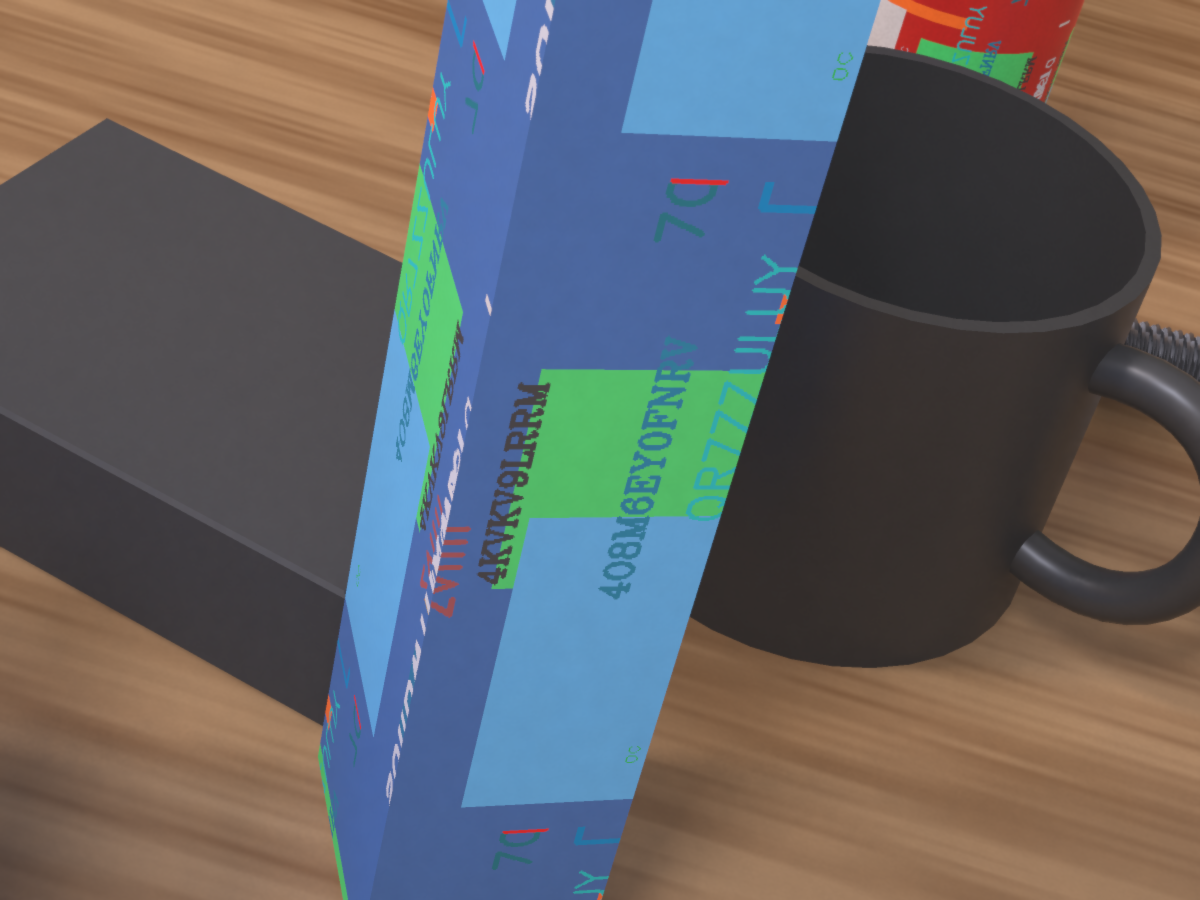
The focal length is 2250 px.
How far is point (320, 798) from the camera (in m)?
0.376
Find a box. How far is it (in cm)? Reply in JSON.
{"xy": [189, 402], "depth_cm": 39.6}
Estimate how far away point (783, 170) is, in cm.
26.4
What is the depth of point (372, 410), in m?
0.404
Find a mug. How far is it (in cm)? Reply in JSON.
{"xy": [937, 415], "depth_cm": 38.6}
